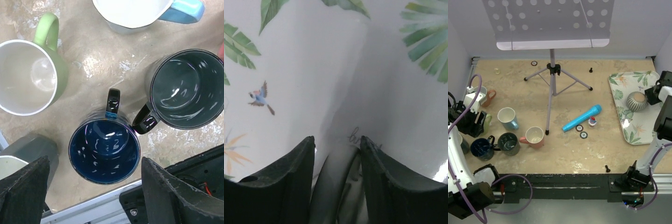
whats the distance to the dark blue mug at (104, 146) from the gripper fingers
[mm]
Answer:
186 mm
